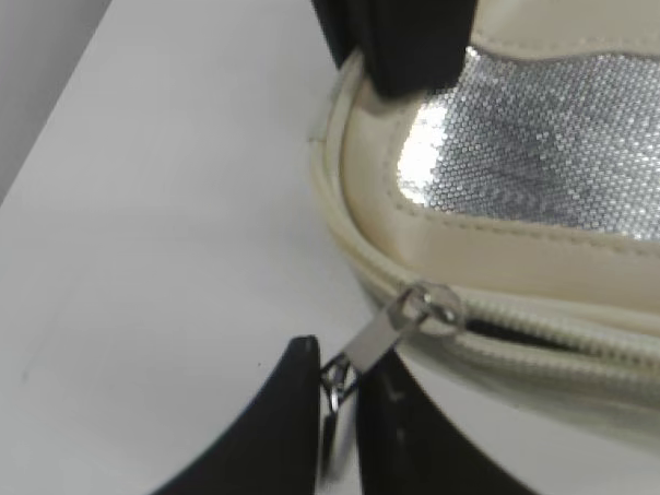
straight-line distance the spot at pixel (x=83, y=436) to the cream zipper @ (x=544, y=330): 24.7 cm
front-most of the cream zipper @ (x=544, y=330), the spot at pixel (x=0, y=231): the cream zipper @ (x=544, y=330)
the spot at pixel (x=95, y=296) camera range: 29.1 cm
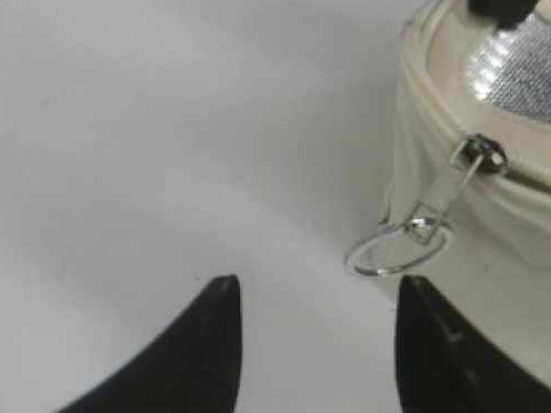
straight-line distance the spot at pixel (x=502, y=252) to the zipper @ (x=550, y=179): 2.7 cm
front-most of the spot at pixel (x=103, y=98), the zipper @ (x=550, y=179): the zipper @ (x=550, y=179)
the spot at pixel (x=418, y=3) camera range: 33.3 cm
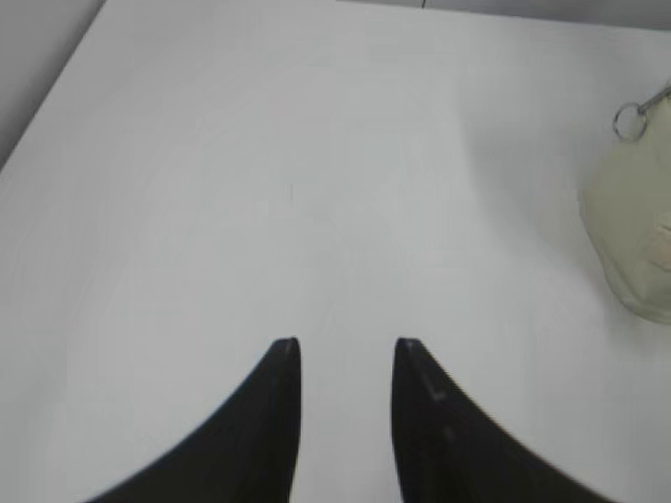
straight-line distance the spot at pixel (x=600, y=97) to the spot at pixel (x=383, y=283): 34.7 cm
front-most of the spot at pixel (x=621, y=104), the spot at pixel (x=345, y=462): the spot at pixel (x=345, y=462)
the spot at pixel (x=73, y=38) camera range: 58.9 cm
